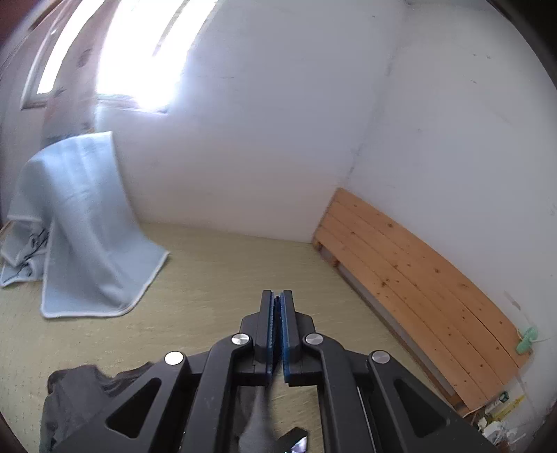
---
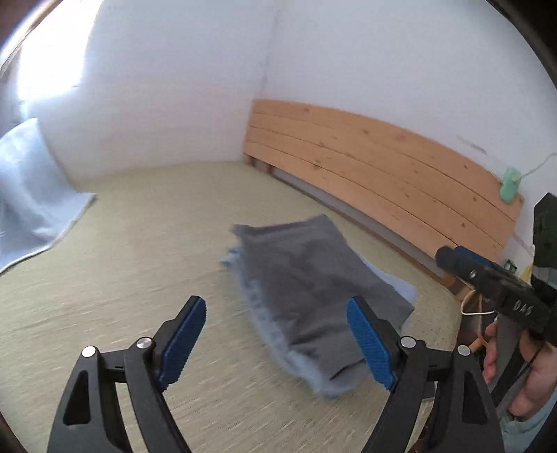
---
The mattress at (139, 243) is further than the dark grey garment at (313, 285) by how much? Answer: 15.3 cm, approximately.
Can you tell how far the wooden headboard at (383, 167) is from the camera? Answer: It's roughly 70.7 cm from the lens.
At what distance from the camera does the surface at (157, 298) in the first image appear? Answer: Around 59.8 cm.
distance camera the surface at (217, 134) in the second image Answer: 115.5 cm or so.
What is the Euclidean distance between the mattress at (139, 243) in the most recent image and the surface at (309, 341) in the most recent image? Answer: Somewhere around 50.2 cm.
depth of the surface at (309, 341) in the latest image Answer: Somewhere near 28.7 cm.
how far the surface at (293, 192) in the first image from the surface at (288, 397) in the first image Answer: That's roughly 103.3 cm.
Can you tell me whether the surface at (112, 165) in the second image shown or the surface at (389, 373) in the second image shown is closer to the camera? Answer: The surface at (389, 373) in the second image shown is closer to the camera.
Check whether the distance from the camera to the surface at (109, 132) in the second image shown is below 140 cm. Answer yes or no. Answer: Yes.
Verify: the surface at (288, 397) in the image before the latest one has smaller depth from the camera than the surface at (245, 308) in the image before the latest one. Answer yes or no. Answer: Yes.
